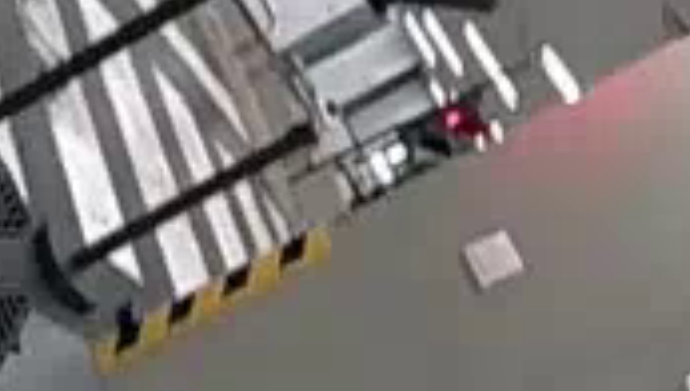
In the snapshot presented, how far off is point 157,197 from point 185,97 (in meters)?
1.912

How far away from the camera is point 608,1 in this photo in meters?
5.488

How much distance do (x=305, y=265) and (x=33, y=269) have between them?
0.803 m

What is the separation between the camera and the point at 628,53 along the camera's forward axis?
5.586m

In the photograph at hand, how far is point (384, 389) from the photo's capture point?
2250 mm

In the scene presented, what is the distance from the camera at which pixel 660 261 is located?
219.4 cm

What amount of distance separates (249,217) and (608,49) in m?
2.649

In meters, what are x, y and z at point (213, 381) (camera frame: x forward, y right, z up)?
(2.409, -0.374, -0.527)

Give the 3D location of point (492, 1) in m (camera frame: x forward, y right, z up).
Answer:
(2.279, 0.374, 0.492)

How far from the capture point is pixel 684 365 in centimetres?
252.0

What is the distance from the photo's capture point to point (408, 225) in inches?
96.57

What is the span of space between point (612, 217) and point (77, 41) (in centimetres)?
288.9

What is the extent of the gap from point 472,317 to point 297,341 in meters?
0.489

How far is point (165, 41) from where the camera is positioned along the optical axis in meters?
6.107

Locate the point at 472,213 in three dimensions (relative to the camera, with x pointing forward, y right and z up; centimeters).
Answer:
(241.1, 34.8, -5.3)

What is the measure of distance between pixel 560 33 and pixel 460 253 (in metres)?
4.804

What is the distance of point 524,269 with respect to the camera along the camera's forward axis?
90.21 inches

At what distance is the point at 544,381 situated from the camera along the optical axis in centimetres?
215.6
